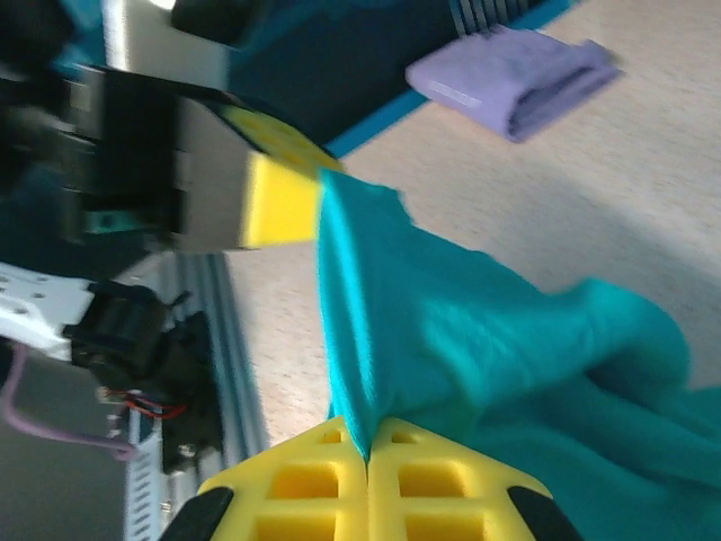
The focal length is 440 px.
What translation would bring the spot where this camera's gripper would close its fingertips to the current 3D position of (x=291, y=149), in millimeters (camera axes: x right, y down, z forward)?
(-28, -82, 74)

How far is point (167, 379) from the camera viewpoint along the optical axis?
1.435 ft

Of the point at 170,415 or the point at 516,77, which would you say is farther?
the point at 516,77

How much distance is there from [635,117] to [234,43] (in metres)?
0.447

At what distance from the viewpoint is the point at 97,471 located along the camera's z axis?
485mm

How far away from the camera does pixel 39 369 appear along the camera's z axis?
67.0 centimetres

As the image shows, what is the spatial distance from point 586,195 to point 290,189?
1.221 feet

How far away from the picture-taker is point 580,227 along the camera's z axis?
408 millimetres

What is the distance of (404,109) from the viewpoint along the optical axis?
68.1cm

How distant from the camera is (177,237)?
0.592ft

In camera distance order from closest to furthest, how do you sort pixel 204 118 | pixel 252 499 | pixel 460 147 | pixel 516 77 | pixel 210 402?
1. pixel 252 499
2. pixel 204 118
3. pixel 210 402
4. pixel 516 77
5. pixel 460 147

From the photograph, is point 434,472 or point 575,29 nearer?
point 434,472

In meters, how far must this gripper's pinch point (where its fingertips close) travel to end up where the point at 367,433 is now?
0.015

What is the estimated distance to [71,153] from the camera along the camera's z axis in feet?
0.508

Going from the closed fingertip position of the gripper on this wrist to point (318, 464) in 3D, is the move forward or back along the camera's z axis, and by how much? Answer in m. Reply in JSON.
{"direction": "back", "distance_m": 0.022}

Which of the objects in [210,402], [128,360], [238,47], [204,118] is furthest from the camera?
[210,402]

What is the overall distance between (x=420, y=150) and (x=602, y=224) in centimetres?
26.5

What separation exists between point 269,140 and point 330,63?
0.557m

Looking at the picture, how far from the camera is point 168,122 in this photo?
0.167 m

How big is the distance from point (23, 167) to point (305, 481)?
24.0 cm

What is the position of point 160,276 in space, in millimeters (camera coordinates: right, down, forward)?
(-311, 3, 677)

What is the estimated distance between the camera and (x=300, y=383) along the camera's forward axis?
0.437 metres

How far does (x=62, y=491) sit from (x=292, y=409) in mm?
300

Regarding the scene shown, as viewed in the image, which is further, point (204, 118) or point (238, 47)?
point (238, 47)

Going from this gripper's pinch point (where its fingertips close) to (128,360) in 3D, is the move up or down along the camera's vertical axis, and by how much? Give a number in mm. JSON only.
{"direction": "down", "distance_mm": 42}

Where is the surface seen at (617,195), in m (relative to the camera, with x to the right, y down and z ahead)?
(0.241, -0.075, 0.412)

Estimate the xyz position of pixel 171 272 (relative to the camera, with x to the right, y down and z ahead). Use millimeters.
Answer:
(-291, -4, 673)
